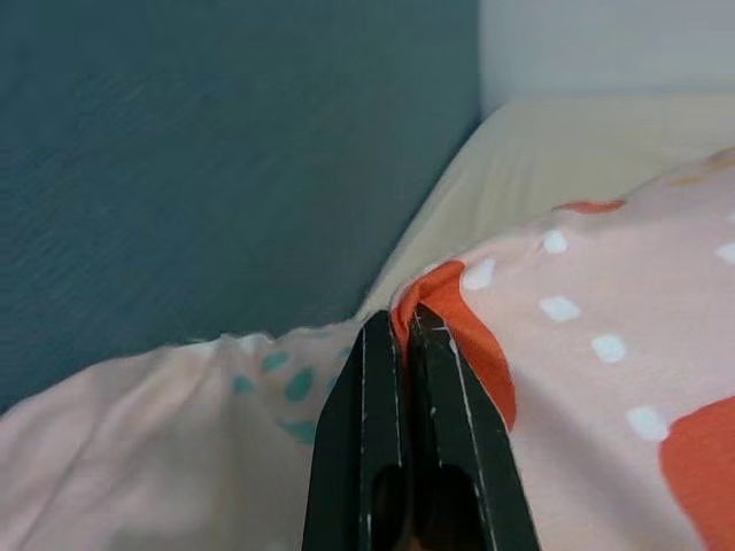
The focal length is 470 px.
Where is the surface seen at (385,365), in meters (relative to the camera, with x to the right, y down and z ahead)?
(0.003, 0.016, 0.083)

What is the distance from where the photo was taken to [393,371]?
0.082 meters

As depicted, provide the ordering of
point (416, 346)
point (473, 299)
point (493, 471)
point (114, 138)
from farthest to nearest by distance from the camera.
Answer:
1. point (114, 138)
2. point (473, 299)
3. point (416, 346)
4. point (493, 471)

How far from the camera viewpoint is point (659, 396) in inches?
4.18

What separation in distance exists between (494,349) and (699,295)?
6.6 centimetres

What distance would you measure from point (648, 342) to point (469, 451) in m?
0.075

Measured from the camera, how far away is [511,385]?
10.4 cm

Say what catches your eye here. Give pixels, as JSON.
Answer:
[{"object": "dark teal wall", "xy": [206, 148]}]

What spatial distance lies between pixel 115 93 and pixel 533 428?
18.5 cm

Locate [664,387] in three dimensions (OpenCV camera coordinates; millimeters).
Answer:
(68, 26, 108)

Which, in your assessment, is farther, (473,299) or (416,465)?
(473,299)

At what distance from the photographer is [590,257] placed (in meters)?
0.132

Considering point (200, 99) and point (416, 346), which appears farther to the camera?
point (200, 99)

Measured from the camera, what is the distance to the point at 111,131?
17.9cm

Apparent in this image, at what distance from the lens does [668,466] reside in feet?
0.314

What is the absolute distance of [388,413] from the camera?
2.88 inches

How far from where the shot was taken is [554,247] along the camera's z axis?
13.1 cm
